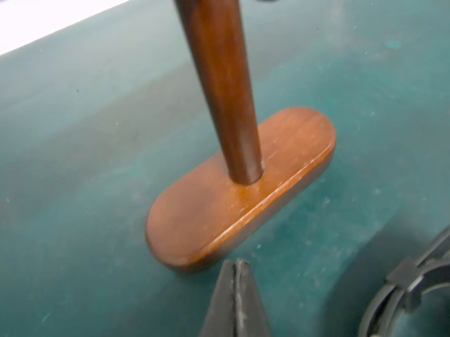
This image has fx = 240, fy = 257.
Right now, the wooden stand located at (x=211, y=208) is 3.5 cm from the gripper tips.
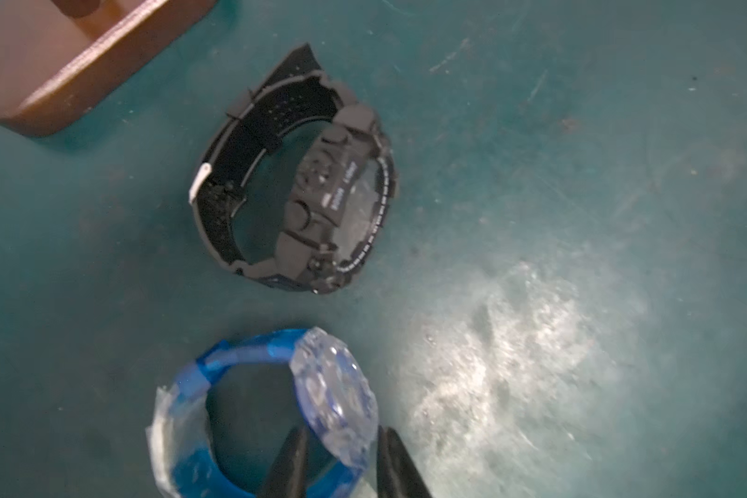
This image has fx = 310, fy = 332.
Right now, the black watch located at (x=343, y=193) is 7.1 cm from the gripper tips.
